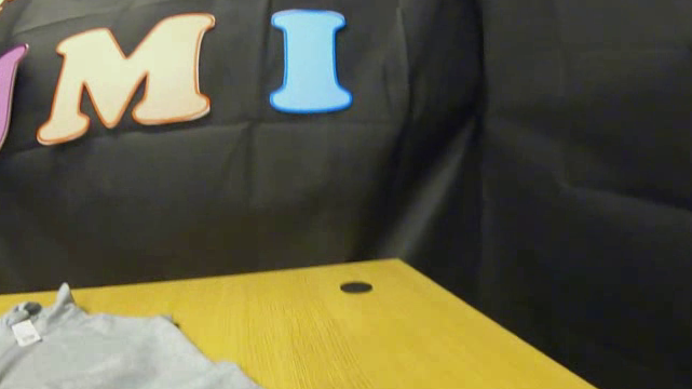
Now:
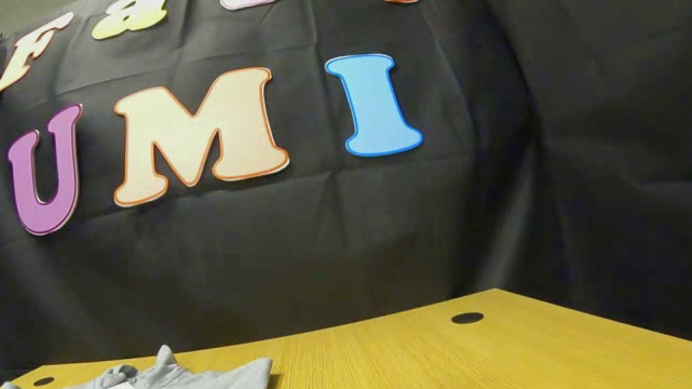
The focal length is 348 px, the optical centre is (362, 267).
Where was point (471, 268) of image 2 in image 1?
[376, 237]
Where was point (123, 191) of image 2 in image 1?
[47, 129]
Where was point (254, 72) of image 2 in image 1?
[197, 19]
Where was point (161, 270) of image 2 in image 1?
[73, 209]
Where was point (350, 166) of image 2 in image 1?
[269, 120]
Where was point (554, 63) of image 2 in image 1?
[519, 49]
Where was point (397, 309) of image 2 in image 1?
[290, 268]
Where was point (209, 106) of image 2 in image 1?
[145, 49]
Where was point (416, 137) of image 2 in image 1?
[344, 99]
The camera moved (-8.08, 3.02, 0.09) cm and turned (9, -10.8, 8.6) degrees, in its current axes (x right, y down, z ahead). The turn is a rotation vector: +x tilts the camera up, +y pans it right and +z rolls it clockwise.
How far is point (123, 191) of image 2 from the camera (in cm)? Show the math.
Same point in image 1: (47, 129)
Lens distortion: too large to triangulate
Depth ≈ 58.3 cm
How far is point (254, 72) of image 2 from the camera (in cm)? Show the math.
Same point in image 1: (197, 19)
Lens distortion: too large to triangulate
Depth ≈ 63.6 cm
